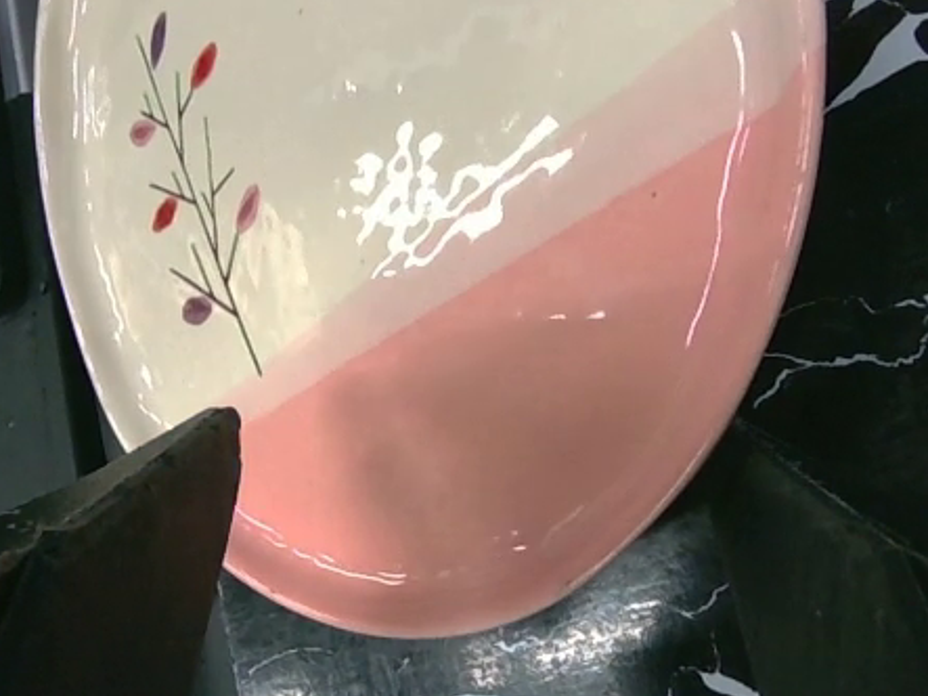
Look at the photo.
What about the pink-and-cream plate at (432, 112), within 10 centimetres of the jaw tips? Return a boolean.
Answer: True
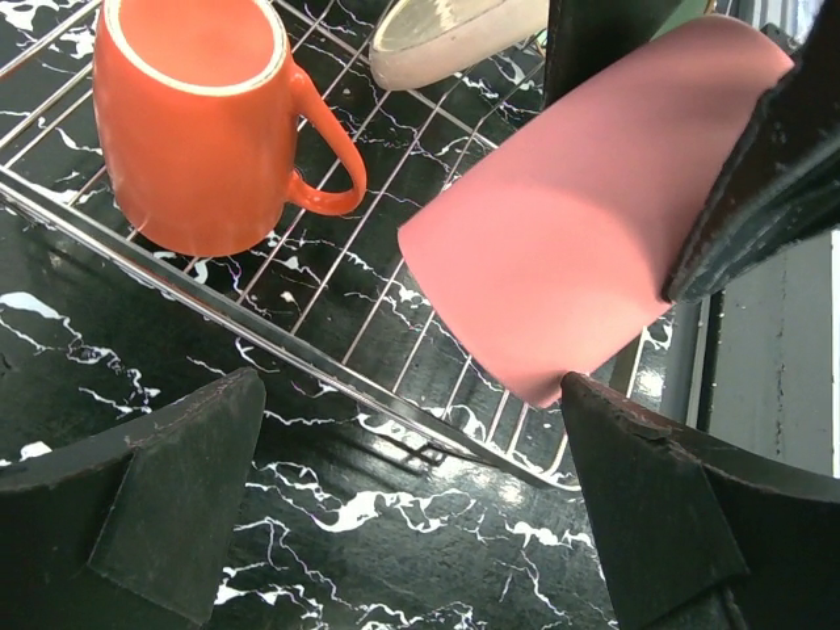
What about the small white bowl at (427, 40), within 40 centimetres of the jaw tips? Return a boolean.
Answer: True
